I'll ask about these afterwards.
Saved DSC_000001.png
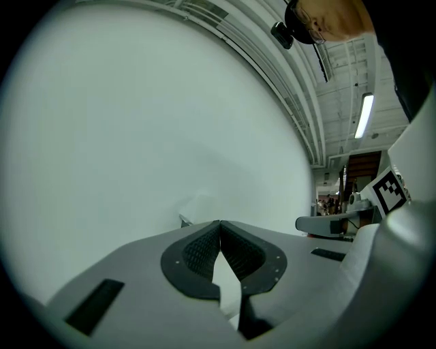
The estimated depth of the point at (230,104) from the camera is 52.5 cm.
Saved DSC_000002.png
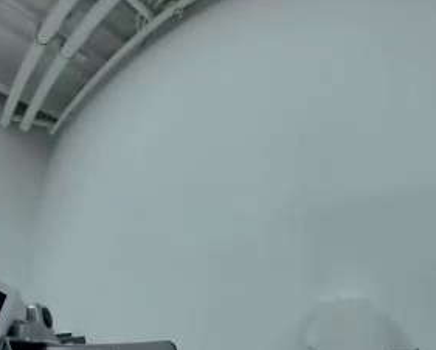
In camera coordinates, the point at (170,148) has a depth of 75.7 cm.
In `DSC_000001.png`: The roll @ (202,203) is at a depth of 36.2 cm.
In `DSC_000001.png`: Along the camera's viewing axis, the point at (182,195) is 32.4 cm out.
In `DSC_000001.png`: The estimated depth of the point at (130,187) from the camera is 23.1 cm.
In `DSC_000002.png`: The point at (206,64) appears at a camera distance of 84.5 cm.
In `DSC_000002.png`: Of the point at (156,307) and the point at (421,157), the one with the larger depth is the point at (156,307).
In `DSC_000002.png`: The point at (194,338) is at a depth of 44.9 cm.
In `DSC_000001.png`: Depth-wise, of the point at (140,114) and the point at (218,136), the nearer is the point at (140,114).
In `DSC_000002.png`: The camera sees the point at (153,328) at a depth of 54.4 cm.
